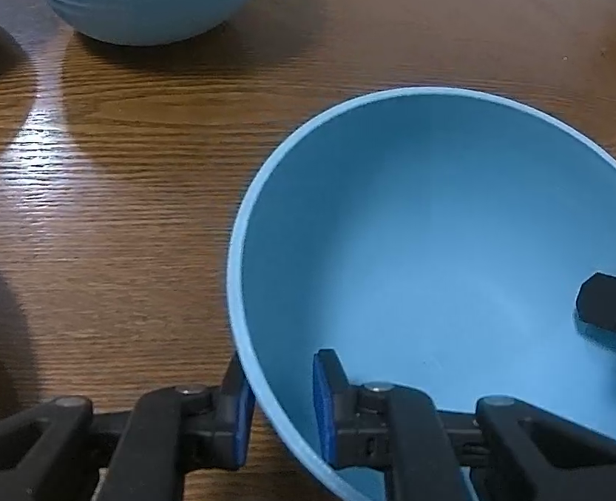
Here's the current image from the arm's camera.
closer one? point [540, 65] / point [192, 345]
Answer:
point [192, 345]
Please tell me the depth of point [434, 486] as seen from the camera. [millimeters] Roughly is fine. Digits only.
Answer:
69
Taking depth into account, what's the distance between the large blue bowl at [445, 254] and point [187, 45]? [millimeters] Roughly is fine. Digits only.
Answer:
200
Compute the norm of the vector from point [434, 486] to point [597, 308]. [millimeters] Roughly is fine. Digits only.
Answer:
122
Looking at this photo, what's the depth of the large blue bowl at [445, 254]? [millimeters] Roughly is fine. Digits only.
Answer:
205
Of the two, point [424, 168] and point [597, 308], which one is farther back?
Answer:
point [424, 168]
